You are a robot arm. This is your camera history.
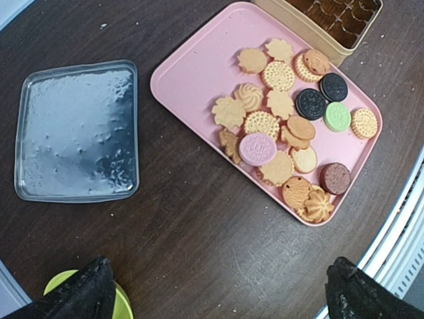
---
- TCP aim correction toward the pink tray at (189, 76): 1.7 inches left, 0.8 inches up.
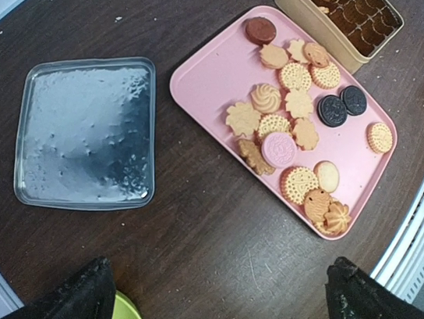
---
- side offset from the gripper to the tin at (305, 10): 5.0 inches right.
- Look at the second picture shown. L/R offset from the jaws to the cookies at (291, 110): 3.6 inches right.
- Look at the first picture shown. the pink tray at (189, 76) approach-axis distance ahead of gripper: 11.4 inches.
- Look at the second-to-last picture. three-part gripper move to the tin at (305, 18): 4.8 inches right, 4.2 inches up, 12.4 inches forward.
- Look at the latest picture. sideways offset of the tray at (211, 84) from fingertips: 0.5 inches left.
